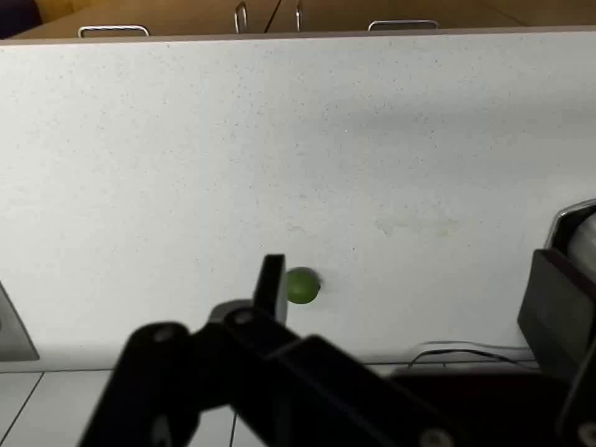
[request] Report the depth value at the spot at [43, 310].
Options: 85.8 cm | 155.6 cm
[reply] 85.8 cm
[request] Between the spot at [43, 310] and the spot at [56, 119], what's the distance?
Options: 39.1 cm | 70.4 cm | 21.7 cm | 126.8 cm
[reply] 39.1 cm
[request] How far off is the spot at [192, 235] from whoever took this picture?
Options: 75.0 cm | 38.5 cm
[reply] 75.0 cm
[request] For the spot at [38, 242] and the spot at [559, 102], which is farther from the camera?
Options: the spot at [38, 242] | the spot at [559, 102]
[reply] the spot at [38, 242]
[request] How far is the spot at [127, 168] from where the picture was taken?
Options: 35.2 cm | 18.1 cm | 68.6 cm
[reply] 68.6 cm
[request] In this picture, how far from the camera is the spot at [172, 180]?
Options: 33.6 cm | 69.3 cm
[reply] 69.3 cm
